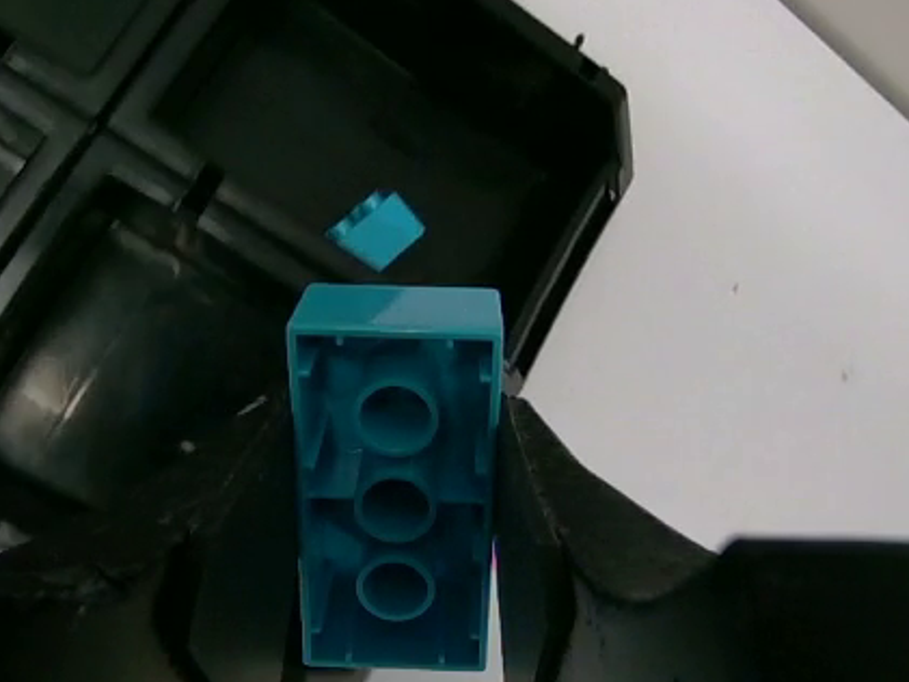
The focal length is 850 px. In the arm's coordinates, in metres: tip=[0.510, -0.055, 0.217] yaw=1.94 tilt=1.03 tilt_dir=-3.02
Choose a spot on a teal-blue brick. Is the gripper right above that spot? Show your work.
Teal-blue brick: at (396, 439)
Going straight down, the gripper lands at: (397, 411)
Error right in the picture ≈ -0.005 m
Error up in the picture ≈ -0.004 m
Picture right, in the arm's axes = (cos(yaw), sin(yaw)) = (cos(1.94), sin(1.94)) = (-0.361, 0.933)
Picture up, in the arm's axes = (-sin(yaw), cos(yaw)) = (-0.933, -0.361)
Move = error right * picture right + error up * picture up = -0.005 * (-0.361, 0.933) + (-0.004) * (-0.933, -0.361) = (0.006, -0.003) m
Goal = tip + move = (0.510, -0.055) + (0.006, -0.003) = (0.516, -0.058) m
Distance to move = sqrt(0.006^2 + (-0.003)^2) = 0.007 m
Lined up (within 0.02 m)? 0.007 < 0.02, so yes
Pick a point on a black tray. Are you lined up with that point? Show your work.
Black tray: at (573, 255)
Going straight down, the gripper lands at: (397, 411)
Error right in the picture ≈ 0.129 m
Error up in the picture ≈ 0.062 m
Picture right, in the arm's axes = (cos(yaw), sin(yaw)) = (cos(1.94), sin(1.94)) = (-0.361, 0.933)
Picture up, in the arm's axes = (-sin(yaw), cos(yaw)) = (-0.933, -0.361)
Move = error right * picture right + error up * picture up = 0.129 * (-0.361, 0.933) + 0.062 * (-0.933, -0.361) = (-0.104, 0.098) m
Goal = tip + move = (0.510, -0.055) + (-0.104, 0.098) = (0.406, 0.043) m
Distance to move = sqrt((-0.104)^2 + 0.098^2) = 0.143 m
Lined up (within 0.02 m)? 0.143 >= 0.02, so no
